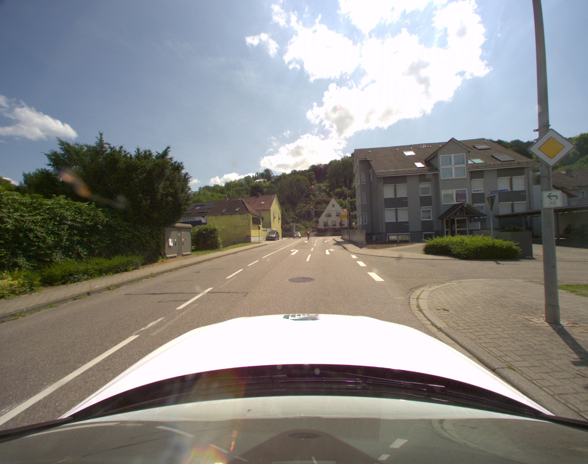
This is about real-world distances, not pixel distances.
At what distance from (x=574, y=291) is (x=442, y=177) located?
21324mm

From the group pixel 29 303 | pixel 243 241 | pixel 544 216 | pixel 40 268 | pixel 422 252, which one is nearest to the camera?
pixel 29 303

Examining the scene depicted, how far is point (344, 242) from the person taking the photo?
2549 centimetres

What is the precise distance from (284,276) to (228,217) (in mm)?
29959

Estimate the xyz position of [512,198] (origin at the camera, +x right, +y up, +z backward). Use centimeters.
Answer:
(2192, 323, -2255)

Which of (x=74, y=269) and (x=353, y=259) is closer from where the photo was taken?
(x=74, y=269)

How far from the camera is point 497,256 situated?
1034cm

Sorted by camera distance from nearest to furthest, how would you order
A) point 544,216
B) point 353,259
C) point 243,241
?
point 353,259
point 544,216
point 243,241

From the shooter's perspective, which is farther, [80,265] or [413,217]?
[413,217]

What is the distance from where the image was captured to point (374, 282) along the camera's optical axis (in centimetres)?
631

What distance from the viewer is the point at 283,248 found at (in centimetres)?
2143

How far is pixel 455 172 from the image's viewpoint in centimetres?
2285

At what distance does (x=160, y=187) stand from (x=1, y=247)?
5881mm

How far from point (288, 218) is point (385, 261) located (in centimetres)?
6324

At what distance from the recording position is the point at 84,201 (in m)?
9.89

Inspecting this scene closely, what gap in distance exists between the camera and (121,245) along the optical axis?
33.2 feet

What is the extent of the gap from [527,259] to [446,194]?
49.3 ft

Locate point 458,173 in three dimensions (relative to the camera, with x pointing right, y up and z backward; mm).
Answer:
(16501, 5854, -22704)

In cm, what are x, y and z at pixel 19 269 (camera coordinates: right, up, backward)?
(-833, -115, -658)

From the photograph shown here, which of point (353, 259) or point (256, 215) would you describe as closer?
point (353, 259)

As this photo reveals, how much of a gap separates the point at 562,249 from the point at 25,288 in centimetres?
2358

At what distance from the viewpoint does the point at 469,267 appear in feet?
27.8

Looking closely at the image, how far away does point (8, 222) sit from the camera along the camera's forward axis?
6123 millimetres
